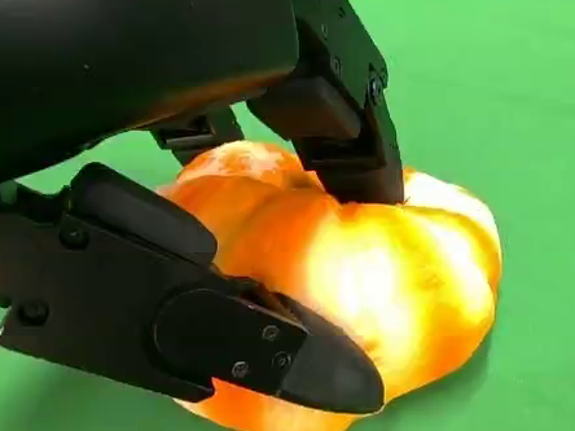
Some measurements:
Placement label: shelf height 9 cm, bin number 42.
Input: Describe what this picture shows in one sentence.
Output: Black robotic fingers are gripping a rounded, lobed, brightly lit orange object on a green surface.
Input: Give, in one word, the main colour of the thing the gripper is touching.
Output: Orange
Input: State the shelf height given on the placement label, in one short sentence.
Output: The shelf height is 9 cm.
Input: Estimate the camera's range to pixel (38, 319).
Output: 8.2 cm
Input: Looking at this photo, is the spot at pixel (381, 276) farther from the camera than pixel (509, 92)?
Output: no
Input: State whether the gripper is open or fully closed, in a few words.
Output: Partly open, around an object
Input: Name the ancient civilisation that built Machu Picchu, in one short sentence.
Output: The Inca built Machu Picchu.
